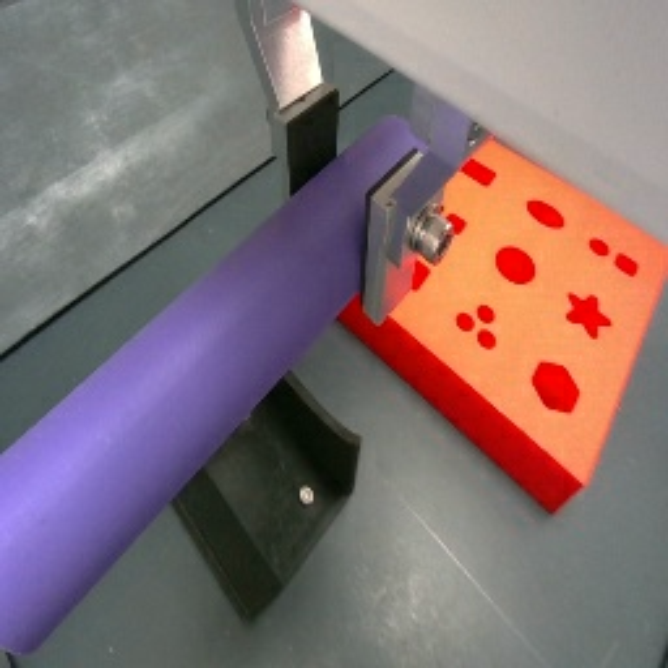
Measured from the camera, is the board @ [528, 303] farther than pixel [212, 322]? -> yes
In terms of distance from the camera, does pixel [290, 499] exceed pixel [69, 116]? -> no
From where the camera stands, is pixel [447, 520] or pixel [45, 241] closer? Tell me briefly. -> In the depth comparison of pixel [447, 520] and pixel [45, 241], the closer one is pixel [447, 520].
